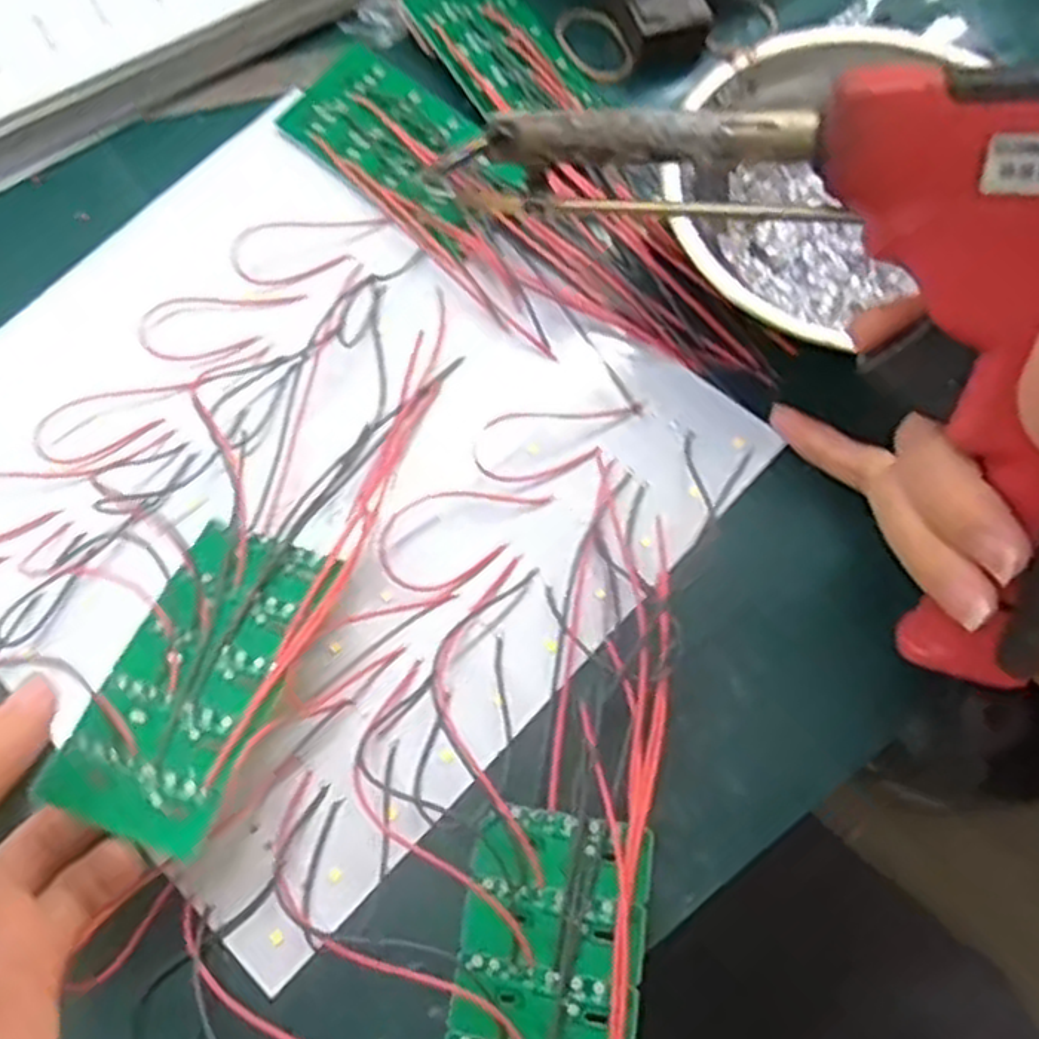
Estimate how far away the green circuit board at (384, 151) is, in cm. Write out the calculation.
Edges: (289, 108), (468, 227)
True size ≈ 8.1 cm
Apparent size = √((468 - 289)² + (227 - 108)²) = 215 px
Focal length ≈ 970 px
Distance from the camera = focal length × true size / apparent size = 970 × 8.1 / 215 = 36.5 cm
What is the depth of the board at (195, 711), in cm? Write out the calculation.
Edges: (258, 535), (107, 832)
True size ≈ 9.4 cm
Apparent size = √((258 - 107)² + (832 - 535)²) = 333 px
Distance from the camera = focal length × true size / apparent size = 970 × 9.4 / 333 = 27.4 cm
